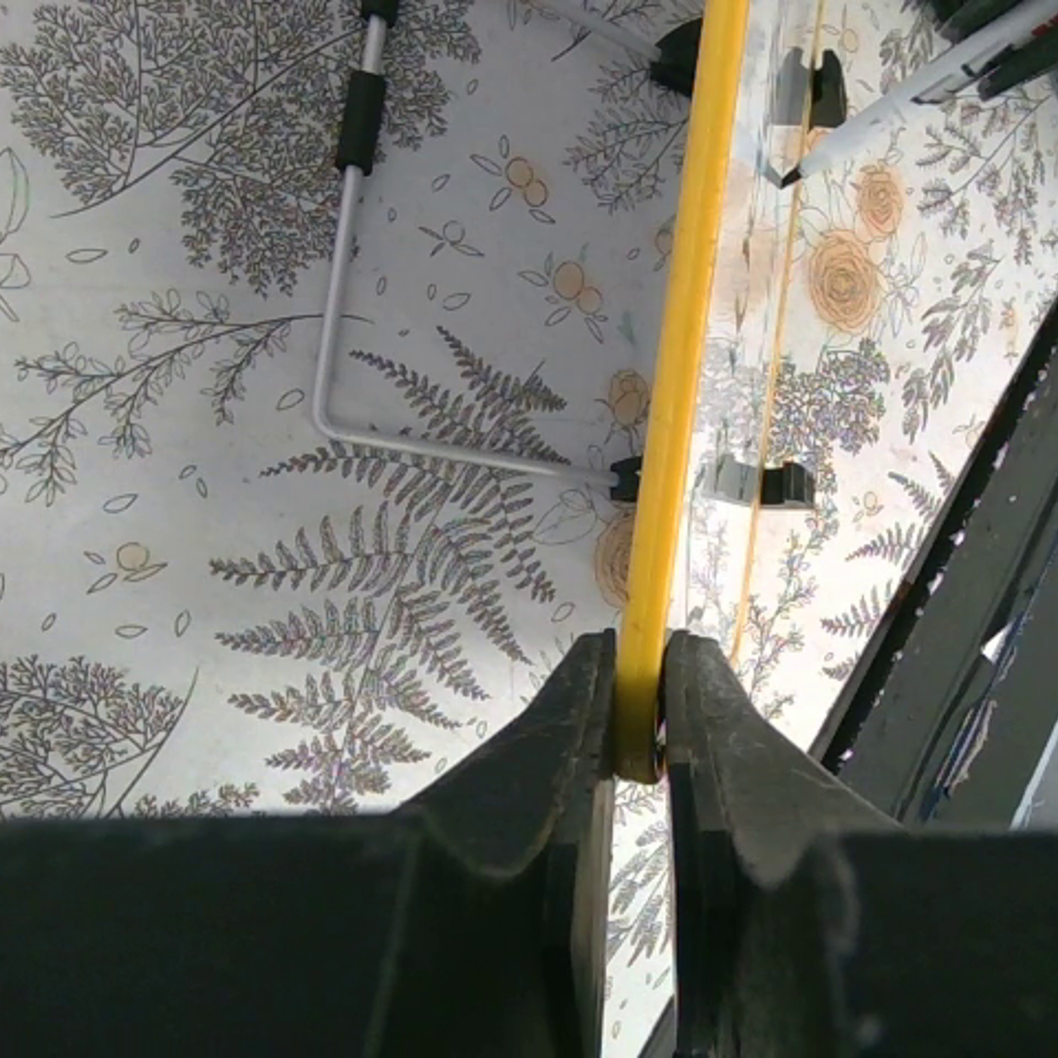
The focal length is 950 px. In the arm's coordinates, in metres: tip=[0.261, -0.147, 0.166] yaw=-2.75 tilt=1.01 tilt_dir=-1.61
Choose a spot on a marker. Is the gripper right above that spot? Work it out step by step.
Marker: at (944, 78)
Going straight down, the gripper lands at: (360, 603)
Error right in the picture ~ 0.102 m
Error up in the picture ~ 0.132 m
Picture right, in the arm's axes = (cos(yaw), sin(yaw)) = (cos(-2.75), sin(-2.75)) = (-0.924, -0.382)
Picture up, in the arm's axes = (-sin(yaw), cos(yaw)) = (0.382, -0.924)
Move = error right * picture right + error up * picture up = 0.102 * (-0.924, -0.382) + 0.132 * (0.382, -0.924) = (-0.044, -0.161) m
Target = tip + move = (0.261, -0.147) + (-0.044, -0.161) = (0.217, -0.308) m
Distance to move = sqrt((-0.044)**2 + (-0.161)**2) = 0.167 m
Lined up (within 0.02 m)? 0.167 >= 0.02, so no
